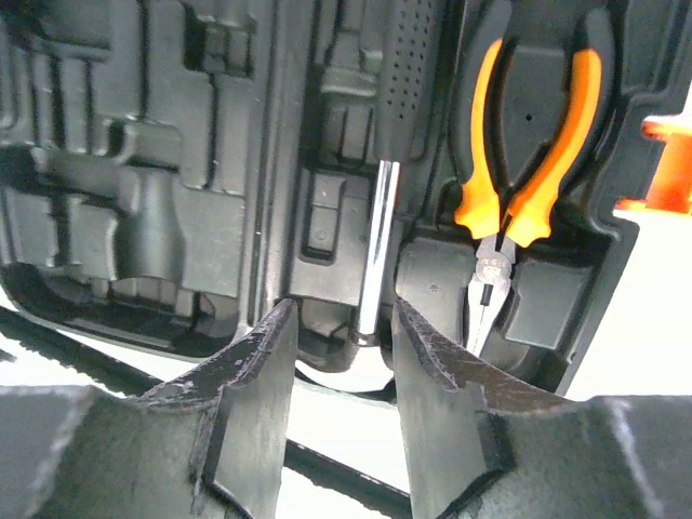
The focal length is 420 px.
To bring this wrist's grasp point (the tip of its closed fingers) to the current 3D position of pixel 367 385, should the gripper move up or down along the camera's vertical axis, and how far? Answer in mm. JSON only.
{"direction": "down", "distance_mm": 42}

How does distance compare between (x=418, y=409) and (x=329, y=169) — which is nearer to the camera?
(x=418, y=409)

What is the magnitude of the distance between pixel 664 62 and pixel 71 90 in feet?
0.810

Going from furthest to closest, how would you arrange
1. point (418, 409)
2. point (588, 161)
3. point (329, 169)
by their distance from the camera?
point (329, 169)
point (588, 161)
point (418, 409)

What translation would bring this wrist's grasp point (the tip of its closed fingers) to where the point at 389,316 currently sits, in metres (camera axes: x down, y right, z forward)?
(0.010, 0.021, 0.053)

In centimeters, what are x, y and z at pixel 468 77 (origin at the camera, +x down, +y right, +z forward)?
(-7.1, 4.7, 16.4)

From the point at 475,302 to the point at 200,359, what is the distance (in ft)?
0.452

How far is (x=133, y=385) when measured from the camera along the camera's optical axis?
0.896 feet

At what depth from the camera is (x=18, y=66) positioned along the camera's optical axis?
0.639ft

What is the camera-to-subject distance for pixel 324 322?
228mm

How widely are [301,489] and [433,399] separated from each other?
228 mm

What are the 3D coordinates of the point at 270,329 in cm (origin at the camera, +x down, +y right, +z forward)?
(1.8, -2.1, 11.2)

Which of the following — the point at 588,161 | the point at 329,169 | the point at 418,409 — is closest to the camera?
the point at 418,409

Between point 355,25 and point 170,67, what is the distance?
0.273ft

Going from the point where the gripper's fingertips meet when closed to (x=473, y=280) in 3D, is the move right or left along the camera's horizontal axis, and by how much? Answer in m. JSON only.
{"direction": "right", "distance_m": 0.057}

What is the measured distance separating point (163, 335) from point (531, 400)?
0.204 meters

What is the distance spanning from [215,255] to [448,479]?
17.3 centimetres

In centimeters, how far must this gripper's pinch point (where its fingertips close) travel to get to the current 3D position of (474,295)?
7.2

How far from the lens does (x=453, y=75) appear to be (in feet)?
0.586

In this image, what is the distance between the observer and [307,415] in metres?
0.253

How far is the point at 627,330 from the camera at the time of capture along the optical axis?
0.678 feet

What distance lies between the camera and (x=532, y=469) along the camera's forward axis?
0.046 m

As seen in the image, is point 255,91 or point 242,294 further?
point 242,294

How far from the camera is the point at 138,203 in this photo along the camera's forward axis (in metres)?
0.216

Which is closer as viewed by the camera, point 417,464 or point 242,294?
point 417,464

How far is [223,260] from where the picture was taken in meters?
0.216

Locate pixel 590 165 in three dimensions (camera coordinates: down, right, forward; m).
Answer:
(-0.037, 0.096, 0.166)
